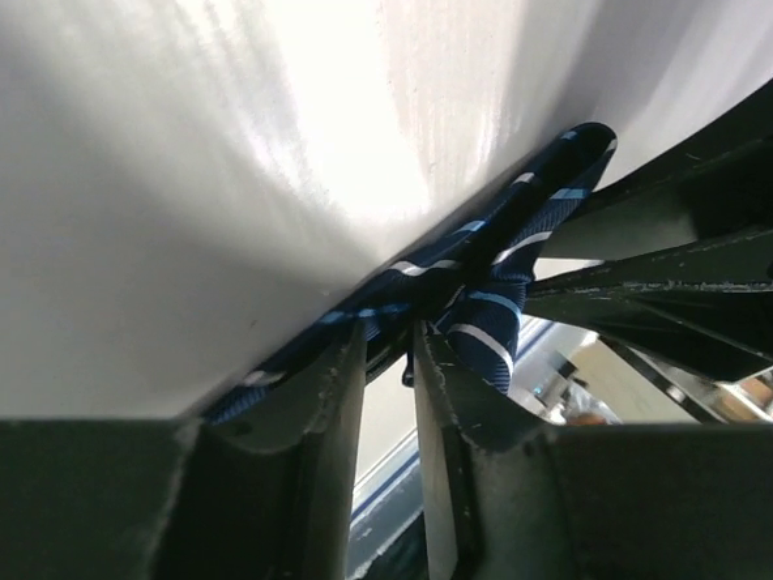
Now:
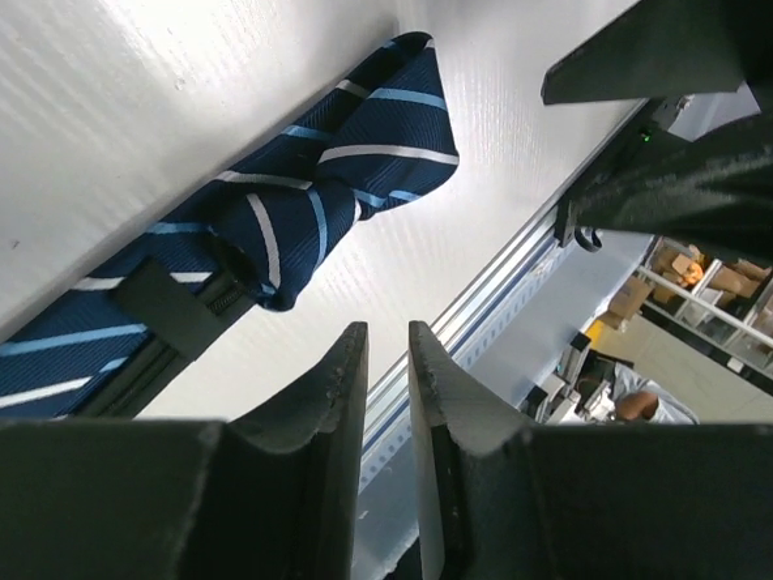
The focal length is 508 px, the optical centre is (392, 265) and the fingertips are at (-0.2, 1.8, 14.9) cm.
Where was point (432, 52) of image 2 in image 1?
[610, 155]
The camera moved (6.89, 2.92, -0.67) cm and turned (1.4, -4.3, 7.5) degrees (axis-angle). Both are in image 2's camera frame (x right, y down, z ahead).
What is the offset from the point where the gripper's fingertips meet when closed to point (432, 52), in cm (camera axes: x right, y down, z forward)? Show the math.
Same point in image 1: (610, 155)
Lens distortion: small
Corrected for the turn = (610, 155) rotated by (-1.4, 4.3, -7.5) degrees = (639, 134)
Parallax in x = 639 − 432 = 207 px
Pixels from centre = 639 − 392 = 247 px
Depth = (focal length × move right − pixels from centre × move ahead) / parallax = (508 × 6.89 − 247 × (-0.67)) / 207 = (3500.12 − (-165.49)) / 207 = 3665.61 / 207 = 17.7 cm
Right of the camera = (x − centre x) × depth / focal length = (432 − 392) × 17.7 / 508 = 1.4 cm
Down from the camera = (y − centre y) × depth / focal length = (52 − 265) × 17.7 / 508 = -7.4 cm
From the fingertips = (right, down, depth) − fingertips = (1.4, -7.4, 17.7) − (-0.2, 1.8, 14.9) = (1.6, -9.2, 2.8) cm
Is that point where the fingertips would close? no
